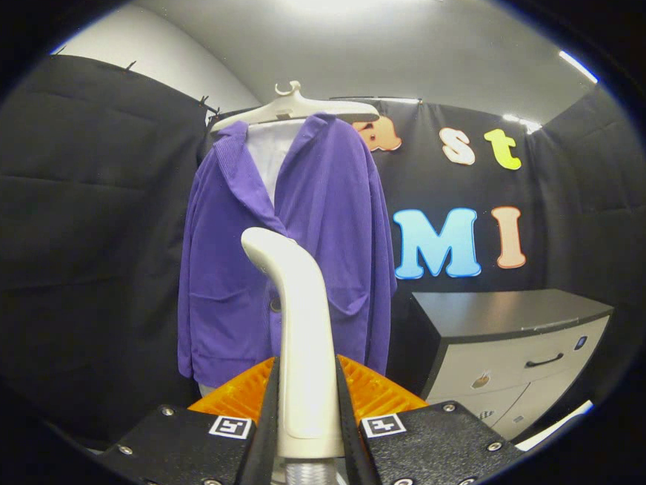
> Could you estimate how far the purple jacket at pixel x=328, y=222 is from the camera?
About 0.387m.
> Could you estimate how far the surface at x=224, y=136 is from the camera?
About 0.408m.
> Could you estimate how far the surface at x=399, y=85 is from the camera?
About 2.353m.
> Could you estimate how far the surface at x=334, y=202 is from the camera?
About 0.391m.
> Could you estimate how far the surface at x=248, y=99 is from the camera?
About 2.570m.
> Could you estimate how far the surface at x=270, y=322 is from the camera?
About 0.356m.
> The surface at x=110, y=294 vs the surface at x=325, y=405: is the first one farther from the camera?
Yep.
